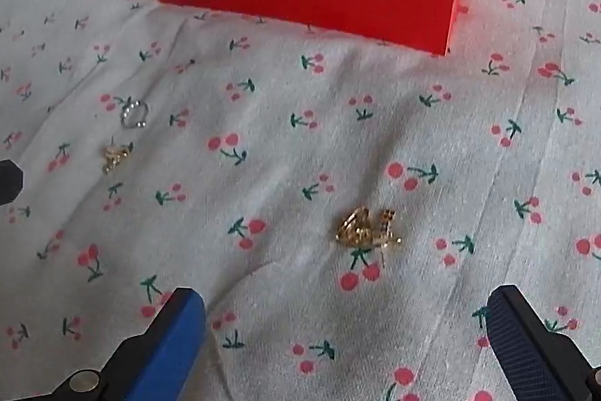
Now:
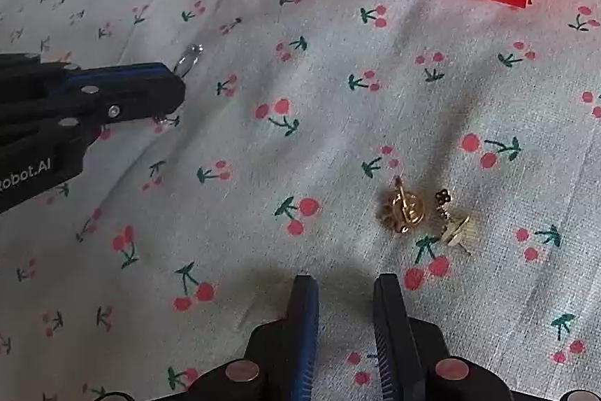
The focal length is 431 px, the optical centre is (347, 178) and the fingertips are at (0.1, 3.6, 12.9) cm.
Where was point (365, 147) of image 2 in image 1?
[304, 175]
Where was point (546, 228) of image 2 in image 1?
[461, 238]
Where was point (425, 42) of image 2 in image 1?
[356, 86]
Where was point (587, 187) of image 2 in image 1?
[496, 204]
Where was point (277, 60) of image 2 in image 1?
[227, 99]
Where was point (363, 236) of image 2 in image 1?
[303, 247]
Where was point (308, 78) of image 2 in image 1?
[255, 116]
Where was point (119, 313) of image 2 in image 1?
[86, 323]
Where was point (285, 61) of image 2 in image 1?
[235, 100]
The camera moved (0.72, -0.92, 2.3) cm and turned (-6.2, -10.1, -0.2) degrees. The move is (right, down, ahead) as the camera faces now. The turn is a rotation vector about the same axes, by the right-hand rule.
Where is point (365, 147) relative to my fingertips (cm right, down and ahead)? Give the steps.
In image 1: (304, 175)
Lens distortion: small
With the camera's turn undone = (304, 175) rotated by (6.2, 10.1, 0.2) degrees = (380, 128)
Parallax in y = 128 - 147 = -19 px
Pixels from centre = 128 - 178 = -50 px
Depth = (focal length × move down - pixels from centre × move ahead) / parallax = (431 × (-0.92) - (-50) × 2.3) / (-19) = (-396.52 - (-115)) / (-19) = -281.52 / (-19) = 14.8 cm
Right of the camera = (x - centre x) × depth / focal length = (365 - 347) × 14.8 / 431 = 0.6 cm
Down from the camera = (y - centre y) × depth / focal length = (147 - 178) × 14.8 / 431 = -1.1 cm
From the fingertips = (right, down, depth) - fingertips = (0.6, -1.1, 14.8) - (0.1, 3.6, 12.9) = (0.5, -4.7, 1.9) cm
Between the fingers? no
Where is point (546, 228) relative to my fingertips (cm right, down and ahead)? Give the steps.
In image 1: (461, 238)
Lens distortion: too large to triangulate
Depth ≈ 11.8 cm
Right of the camera ≈ 5.9 cm
Down from the camera ≈ 1.5 cm
From the fingertips = (right, down, depth) - fingertips = (5.9, 1.5, 11.8) - (0.1, 3.6, 12.9) = (5.8, -2.1, -1.1) cm
Between the fingers? no
